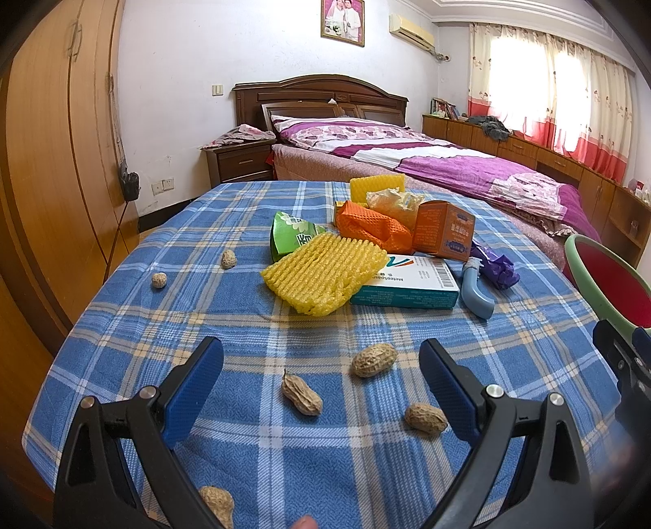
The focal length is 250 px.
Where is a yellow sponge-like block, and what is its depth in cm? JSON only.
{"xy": [320, 276], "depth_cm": 18.1}
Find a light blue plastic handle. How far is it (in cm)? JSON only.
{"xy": [482, 305], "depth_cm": 17.1}
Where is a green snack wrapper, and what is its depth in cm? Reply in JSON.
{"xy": [290, 232], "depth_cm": 24.0}
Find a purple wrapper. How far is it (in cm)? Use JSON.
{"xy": [496, 269], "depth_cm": 20.2}
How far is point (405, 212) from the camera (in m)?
0.253
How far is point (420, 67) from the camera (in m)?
2.385
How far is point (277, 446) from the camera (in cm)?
10.4
